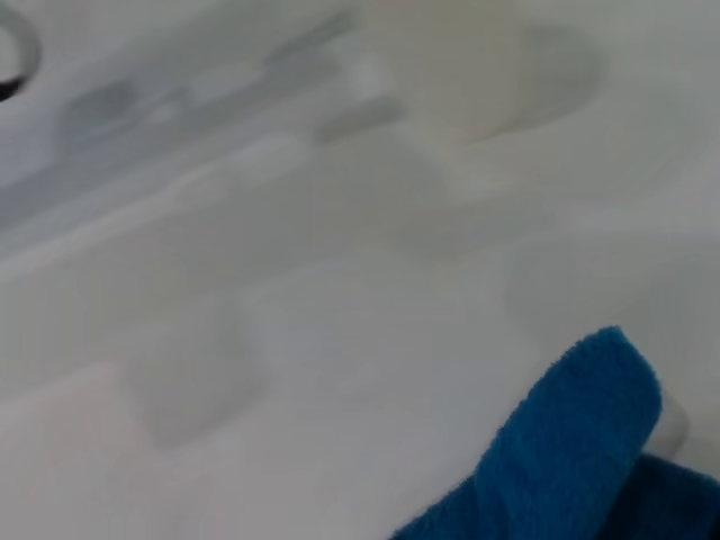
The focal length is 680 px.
Q: Find the distance between pixel 61,174 and the camera. Reply in plain English.
A: It's about 36.6 centimetres away.
Q: Could you work out the distance between pixel 278,448 and pixel 456,321? Reply in plain English.
A: ~8.5 centimetres
Q: What's the depth to pixel 284,216? Reply in plain English.
A: Its depth is about 31.6 centimetres.
Q: Need the closer of pixel 123,177 and pixel 629,248 to the camera. Reply in plain English.
A: That would be pixel 629,248.
